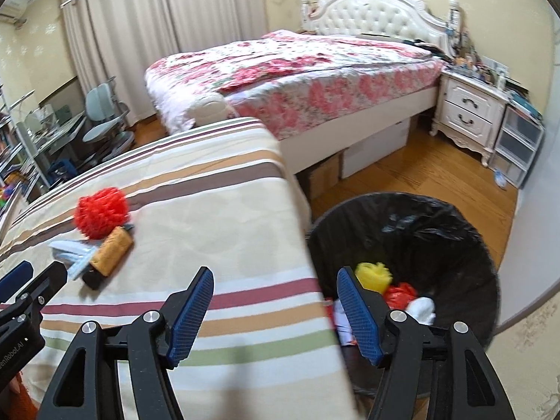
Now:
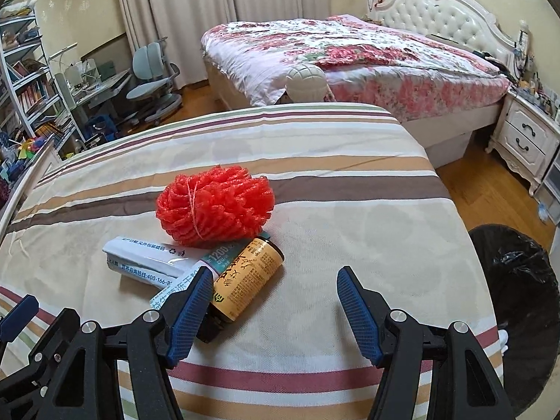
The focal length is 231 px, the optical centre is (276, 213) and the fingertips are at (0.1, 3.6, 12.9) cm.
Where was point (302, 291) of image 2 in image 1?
[141, 254]
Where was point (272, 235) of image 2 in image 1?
[134, 226]
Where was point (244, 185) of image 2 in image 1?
[109, 197]
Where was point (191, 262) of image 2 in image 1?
[91, 246]
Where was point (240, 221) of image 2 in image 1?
[107, 218]
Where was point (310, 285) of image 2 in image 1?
[145, 251]
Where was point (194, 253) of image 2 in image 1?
[93, 242]
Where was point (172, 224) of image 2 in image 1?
[79, 227]
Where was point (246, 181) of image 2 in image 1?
[111, 195]
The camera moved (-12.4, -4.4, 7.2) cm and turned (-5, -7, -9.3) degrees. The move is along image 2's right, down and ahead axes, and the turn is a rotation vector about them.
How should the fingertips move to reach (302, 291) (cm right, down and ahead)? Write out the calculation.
Match in image 1: (141, 254)
Lens distortion: too large to triangulate
Depth ≈ 13.4 cm
Right of the camera ≈ 1.6 cm
Down from the camera ≈ 4.7 cm
Offset = (right, down, depth) - fingertips = (1.6, 4.7, 13.4) - (0.1, 3.6, 12.9) = (1.5, 1.1, 0.5) cm
If I closed now, would that point be between the fingertips? maybe
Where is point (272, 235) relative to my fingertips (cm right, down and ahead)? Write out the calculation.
Match in image 1: (134, 226)
Lens distortion: too large to triangulate
Depth ≈ 16.2 cm
Right of the camera = (x - centre x) × depth / focal length = (272 - 276) × 16.2 / 231 = -0.3 cm
Down from the camera = (y - centre y) × depth / focal length = (235 - 213) × 16.2 / 231 = 1.5 cm
Offset = (right, down, depth) - fingertips = (-0.3, 1.5, 16.2) - (0.1, 3.6, 12.9) = (-0.4, -2.1, 3.3) cm
If I closed now, would that point be between the fingertips? no
